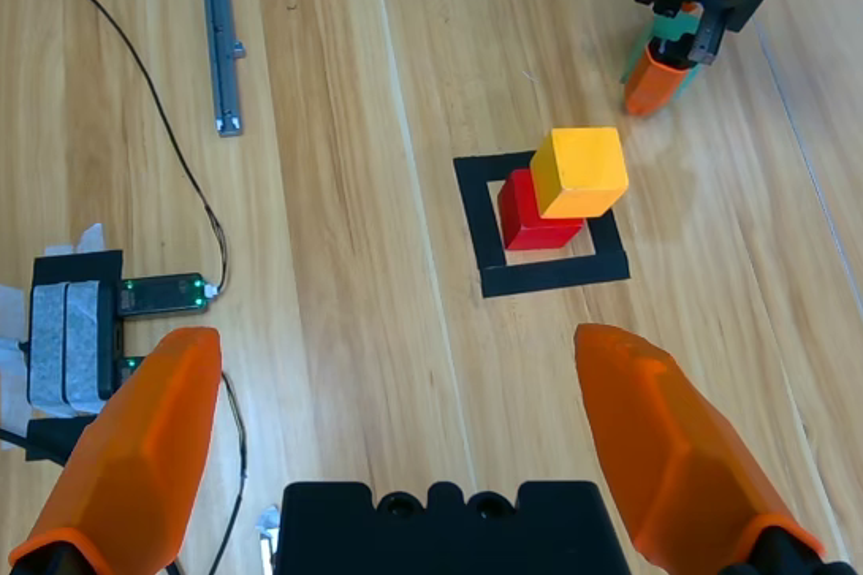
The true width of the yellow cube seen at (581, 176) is 5.3 centimetres.
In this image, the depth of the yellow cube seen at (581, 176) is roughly 34.2 centimetres.
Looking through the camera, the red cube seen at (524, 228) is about 38.3 centimetres away.
